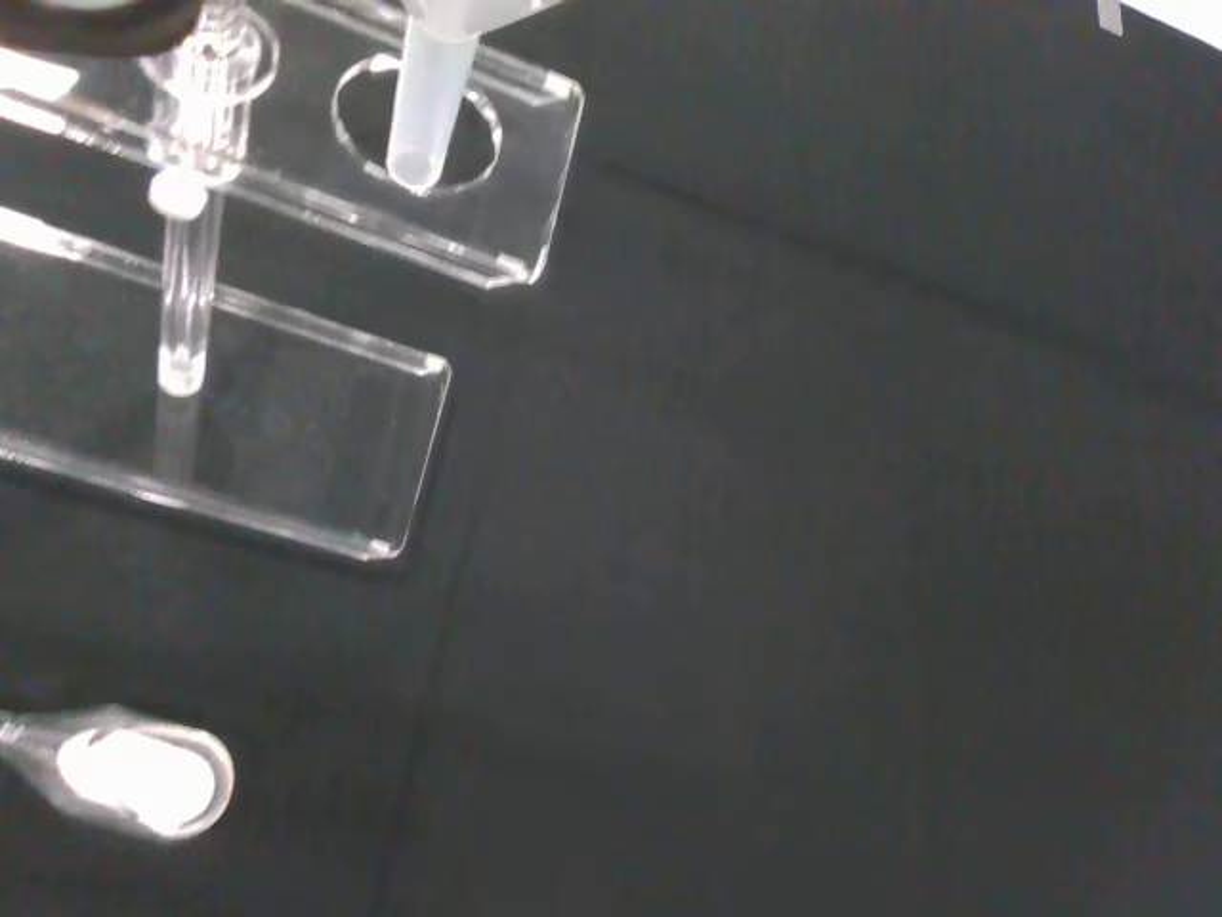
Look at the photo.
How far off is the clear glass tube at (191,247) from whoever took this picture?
39.5 centimeters

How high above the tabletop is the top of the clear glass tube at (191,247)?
9.3 centimeters

